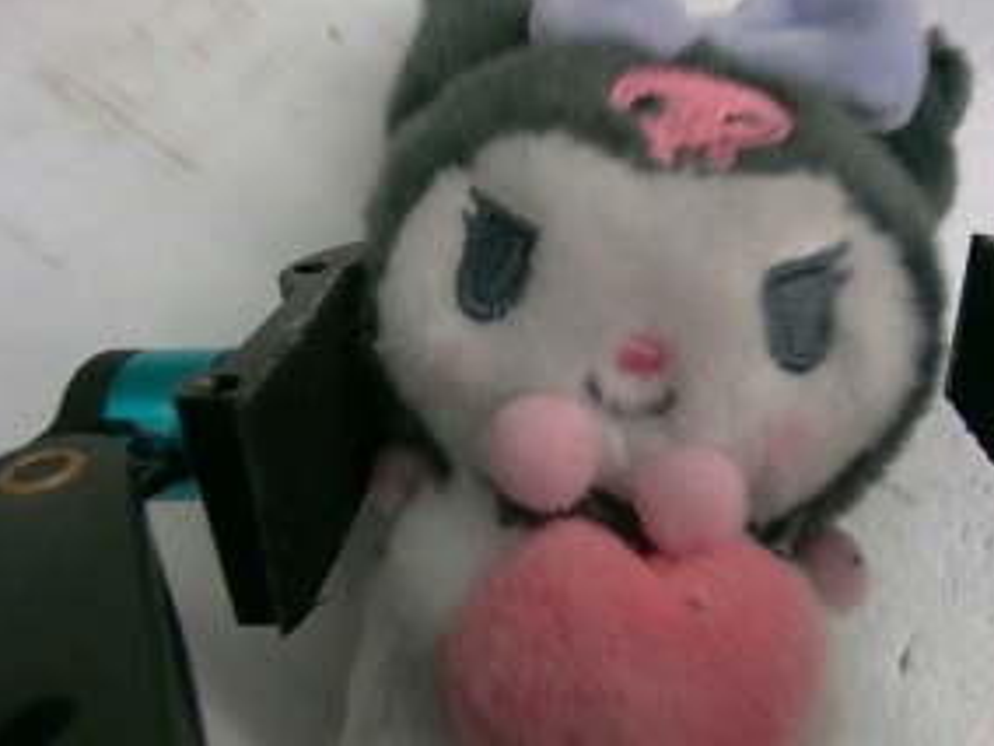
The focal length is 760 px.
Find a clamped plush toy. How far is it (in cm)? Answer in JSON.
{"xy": [659, 204], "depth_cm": 7.3}
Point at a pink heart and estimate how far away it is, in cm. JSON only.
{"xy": [617, 649], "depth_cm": 5.9}
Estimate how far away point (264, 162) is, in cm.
11.9
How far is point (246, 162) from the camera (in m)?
0.119
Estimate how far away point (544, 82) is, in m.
0.079
